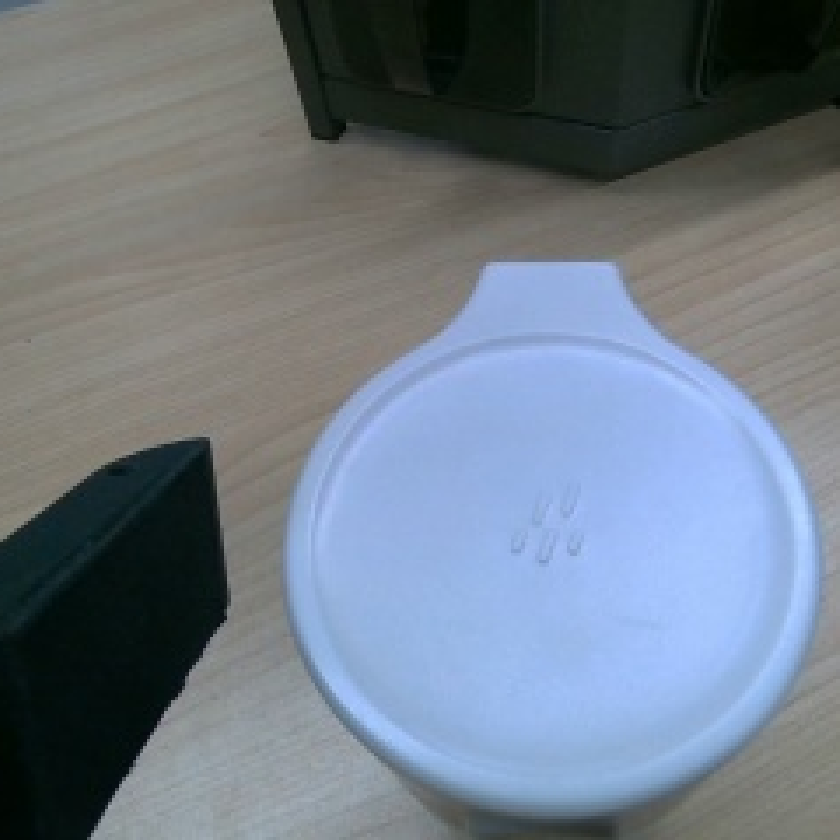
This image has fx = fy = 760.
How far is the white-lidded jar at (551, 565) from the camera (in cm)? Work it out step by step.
True span ≈ 5.7 cm
Edge pixels: (367, 381), (733, 747)
Span in the image = √((733 − 367)² + (747 − 381)²) = 518 px
Depth = focal length × true span / span in the image = 760 × 5.7 / 518 = 8.4 cm
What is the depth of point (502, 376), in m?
0.095
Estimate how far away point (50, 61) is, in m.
0.384
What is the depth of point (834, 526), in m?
0.222
